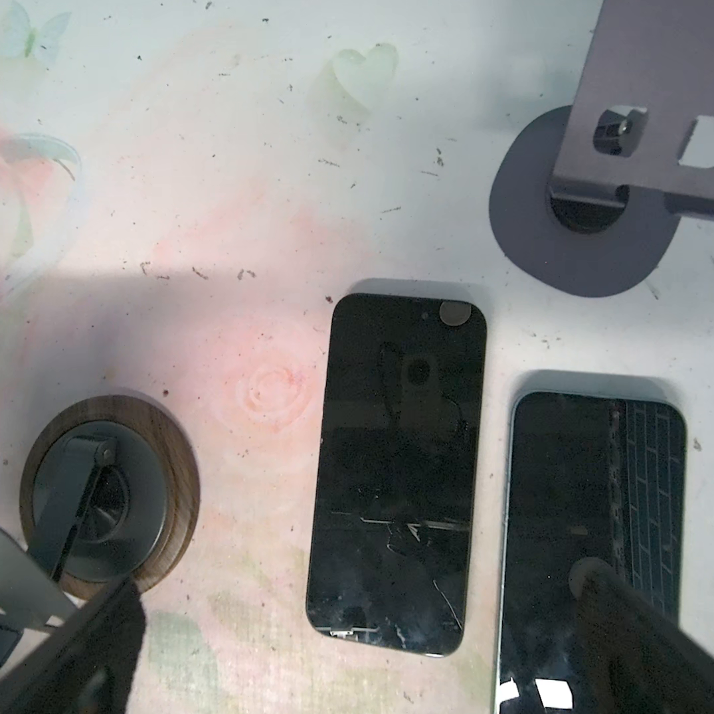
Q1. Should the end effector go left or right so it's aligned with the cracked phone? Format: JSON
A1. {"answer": "right"}

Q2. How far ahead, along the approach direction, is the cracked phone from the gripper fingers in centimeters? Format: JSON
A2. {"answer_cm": 9.7}

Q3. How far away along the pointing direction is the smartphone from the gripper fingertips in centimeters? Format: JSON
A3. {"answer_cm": 8.2}

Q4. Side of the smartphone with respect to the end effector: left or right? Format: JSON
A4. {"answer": "right"}

